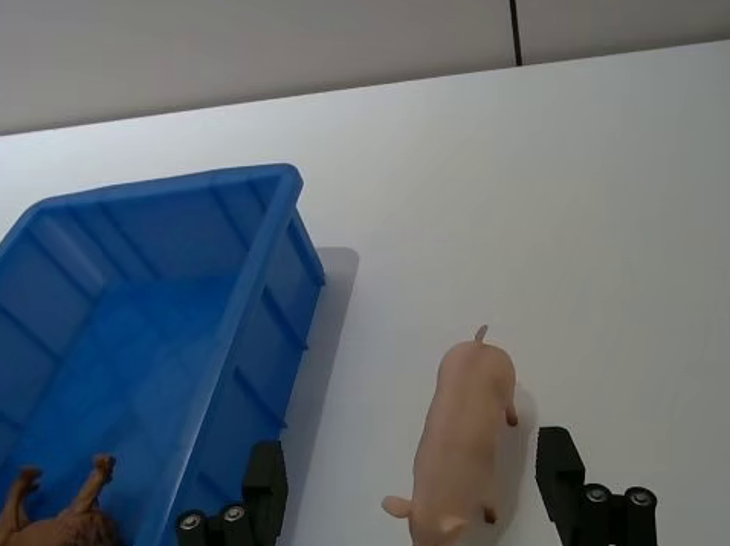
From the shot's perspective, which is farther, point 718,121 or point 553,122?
point 553,122

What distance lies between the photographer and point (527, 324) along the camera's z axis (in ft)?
1.009

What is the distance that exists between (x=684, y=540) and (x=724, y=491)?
27 millimetres

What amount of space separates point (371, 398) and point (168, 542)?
0.406 ft

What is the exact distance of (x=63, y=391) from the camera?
35.7 cm

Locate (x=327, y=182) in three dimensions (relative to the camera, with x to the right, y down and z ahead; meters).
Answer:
(-0.026, -0.065, 0.436)

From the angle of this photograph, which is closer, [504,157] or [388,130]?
[504,157]

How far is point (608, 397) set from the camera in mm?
266

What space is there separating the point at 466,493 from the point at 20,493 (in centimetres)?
21.0

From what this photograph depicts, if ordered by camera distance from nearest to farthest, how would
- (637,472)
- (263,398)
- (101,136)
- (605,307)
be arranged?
(637,472)
(263,398)
(605,307)
(101,136)

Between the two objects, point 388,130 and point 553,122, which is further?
point 388,130

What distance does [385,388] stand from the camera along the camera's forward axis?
0.302 meters

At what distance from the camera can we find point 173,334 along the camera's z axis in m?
0.367

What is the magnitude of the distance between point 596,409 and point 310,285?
0.167 meters

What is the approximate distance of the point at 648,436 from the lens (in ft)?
0.814

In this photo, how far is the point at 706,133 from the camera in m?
0.366

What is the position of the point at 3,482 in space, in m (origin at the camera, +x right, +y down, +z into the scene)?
(-0.191, 0.112, 0.320)

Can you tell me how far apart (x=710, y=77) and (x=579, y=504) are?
0.367 m

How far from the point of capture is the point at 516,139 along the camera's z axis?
411mm

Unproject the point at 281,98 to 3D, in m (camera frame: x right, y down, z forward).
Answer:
(-0.076, -0.160, 0.561)

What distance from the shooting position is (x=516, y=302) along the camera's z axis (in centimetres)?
31.9

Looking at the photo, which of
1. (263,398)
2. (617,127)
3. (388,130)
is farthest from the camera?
(388,130)

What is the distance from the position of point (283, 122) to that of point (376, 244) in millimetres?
188
